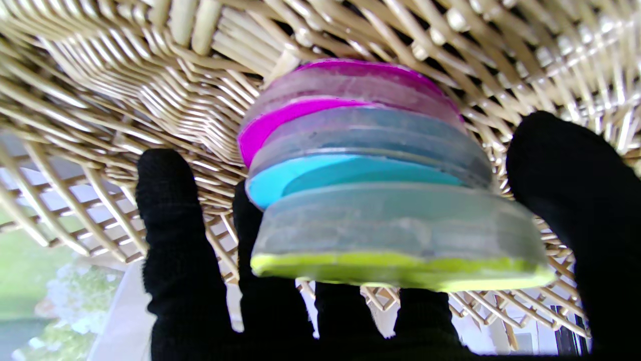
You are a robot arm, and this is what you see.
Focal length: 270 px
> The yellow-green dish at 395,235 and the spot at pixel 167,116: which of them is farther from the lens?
the spot at pixel 167,116
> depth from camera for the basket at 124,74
9.9 cm
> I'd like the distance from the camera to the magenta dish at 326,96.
7.5 cm
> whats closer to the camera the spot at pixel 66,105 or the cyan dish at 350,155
the cyan dish at 350,155
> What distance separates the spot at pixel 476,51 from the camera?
7.9 cm
